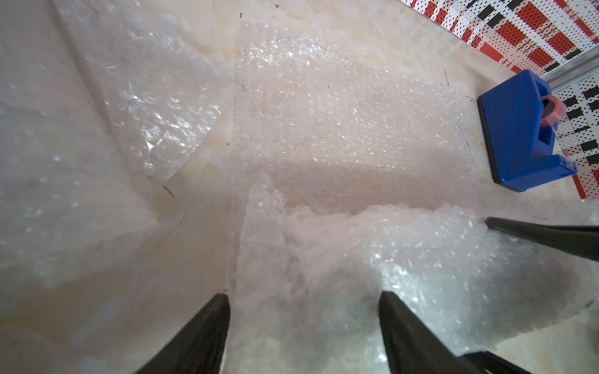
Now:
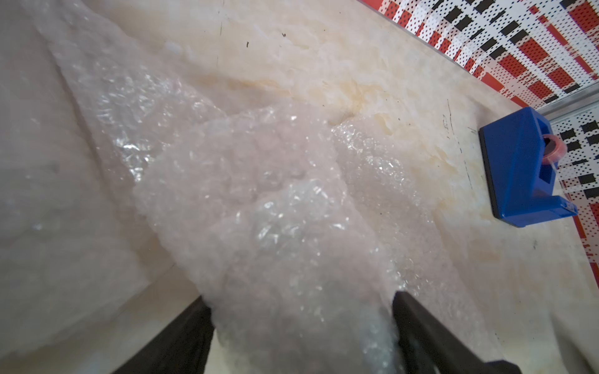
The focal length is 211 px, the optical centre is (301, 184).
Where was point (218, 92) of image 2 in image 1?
[215, 61]
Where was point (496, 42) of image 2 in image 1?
[493, 9]
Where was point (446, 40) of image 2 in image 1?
[442, 10]
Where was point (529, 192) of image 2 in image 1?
[529, 153]
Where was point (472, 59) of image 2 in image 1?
[469, 29]
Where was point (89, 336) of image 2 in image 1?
[107, 282]
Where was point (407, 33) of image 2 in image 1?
[402, 4]
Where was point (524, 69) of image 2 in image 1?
[523, 36]
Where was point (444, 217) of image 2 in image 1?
[443, 181]
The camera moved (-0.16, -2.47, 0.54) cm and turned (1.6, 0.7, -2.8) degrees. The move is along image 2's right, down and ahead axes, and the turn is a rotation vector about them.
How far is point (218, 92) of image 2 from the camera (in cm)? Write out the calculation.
In image 1: (215, 61)
Lens distortion: small, but non-square pixels can throw off triangulation
Depth ≈ 17.5 cm
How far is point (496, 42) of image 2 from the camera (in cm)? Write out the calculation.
In image 1: (493, 9)
Lens distortion: small, but non-square pixels can throw off triangulation
Depth ≈ 41.3 cm
